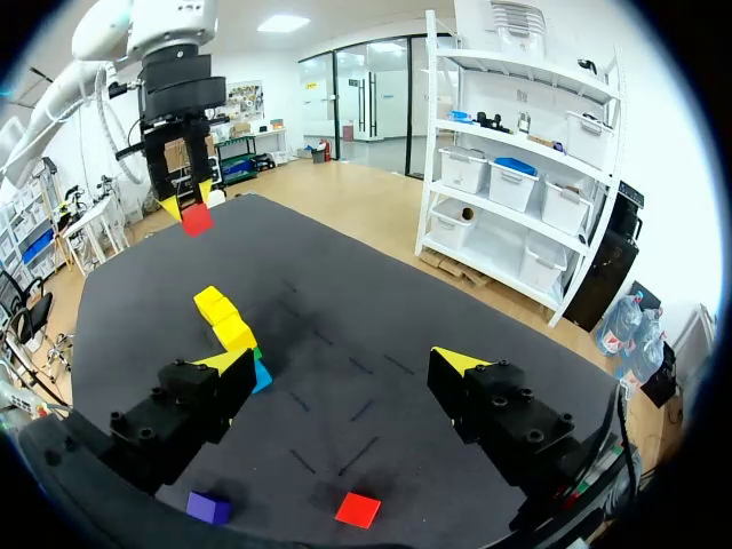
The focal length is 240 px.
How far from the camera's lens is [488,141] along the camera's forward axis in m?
1.344

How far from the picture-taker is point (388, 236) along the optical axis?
2018mm

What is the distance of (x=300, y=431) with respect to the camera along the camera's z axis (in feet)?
0.684

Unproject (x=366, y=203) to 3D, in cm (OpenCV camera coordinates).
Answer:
(18.0, -69.0, 258.1)

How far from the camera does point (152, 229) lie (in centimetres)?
238.7

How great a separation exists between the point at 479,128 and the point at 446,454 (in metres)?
1.417

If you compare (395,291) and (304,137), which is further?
(304,137)

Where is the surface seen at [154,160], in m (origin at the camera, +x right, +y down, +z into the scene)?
(-0.196, -0.106, 0.166)

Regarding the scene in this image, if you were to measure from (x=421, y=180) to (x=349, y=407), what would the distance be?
3.524 meters

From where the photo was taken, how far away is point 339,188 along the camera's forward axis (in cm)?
298.2

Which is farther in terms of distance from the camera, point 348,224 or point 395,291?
point 348,224

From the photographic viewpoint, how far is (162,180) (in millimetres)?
183

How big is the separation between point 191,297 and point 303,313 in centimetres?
22.1

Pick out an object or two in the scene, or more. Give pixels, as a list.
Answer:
- red cube (358, 508)

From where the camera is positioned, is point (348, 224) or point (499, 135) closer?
point (499, 135)

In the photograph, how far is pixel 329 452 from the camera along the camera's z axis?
0.190 metres

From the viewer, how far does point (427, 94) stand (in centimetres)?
247.5

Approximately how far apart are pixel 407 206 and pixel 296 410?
251.6cm
